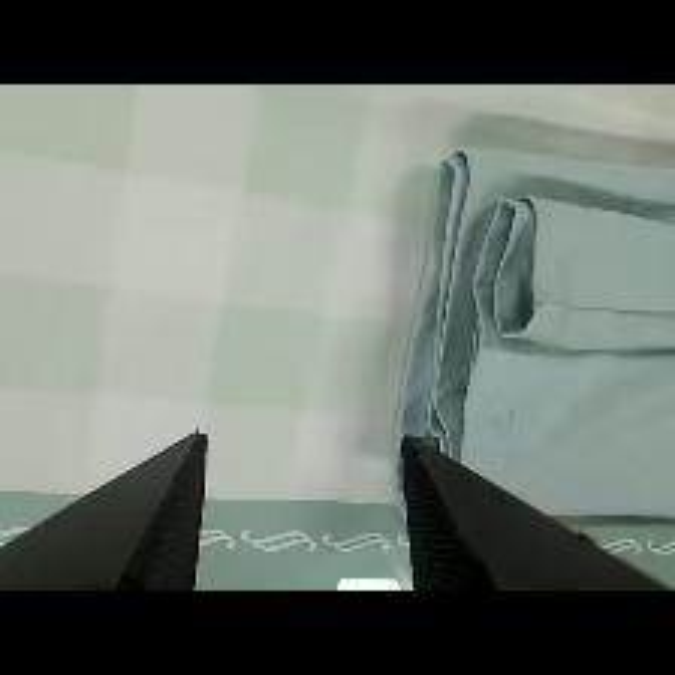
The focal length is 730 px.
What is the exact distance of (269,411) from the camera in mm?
275

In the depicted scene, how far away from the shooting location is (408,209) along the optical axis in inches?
10.47

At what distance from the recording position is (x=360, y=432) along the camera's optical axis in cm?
28.9

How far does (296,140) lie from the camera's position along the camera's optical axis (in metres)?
0.247

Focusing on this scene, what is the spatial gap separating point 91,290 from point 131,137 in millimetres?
52

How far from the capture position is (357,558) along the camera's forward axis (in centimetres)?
30.7

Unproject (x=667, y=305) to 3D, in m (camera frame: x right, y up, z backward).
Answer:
(0.153, 0.019, -0.313)

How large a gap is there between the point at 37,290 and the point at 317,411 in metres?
0.110

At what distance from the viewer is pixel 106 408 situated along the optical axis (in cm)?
25.6

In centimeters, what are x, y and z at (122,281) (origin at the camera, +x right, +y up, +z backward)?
(-6.5, 2.3, -24.5)

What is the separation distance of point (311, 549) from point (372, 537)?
1.05 inches

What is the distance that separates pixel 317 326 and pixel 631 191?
13.9cm

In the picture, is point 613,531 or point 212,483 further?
point 613,531

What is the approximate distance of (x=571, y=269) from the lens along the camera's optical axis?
0.294 metres

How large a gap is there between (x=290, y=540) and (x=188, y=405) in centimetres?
7.5

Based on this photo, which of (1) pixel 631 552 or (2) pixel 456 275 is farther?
(1) pixel 631 552

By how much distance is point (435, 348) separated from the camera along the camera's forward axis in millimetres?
287

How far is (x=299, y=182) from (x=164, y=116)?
5.0cm

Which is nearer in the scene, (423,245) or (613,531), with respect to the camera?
(423,245)

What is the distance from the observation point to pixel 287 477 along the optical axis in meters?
0.286

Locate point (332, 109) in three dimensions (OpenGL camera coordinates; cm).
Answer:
(0.6, 8.2, -24.8)
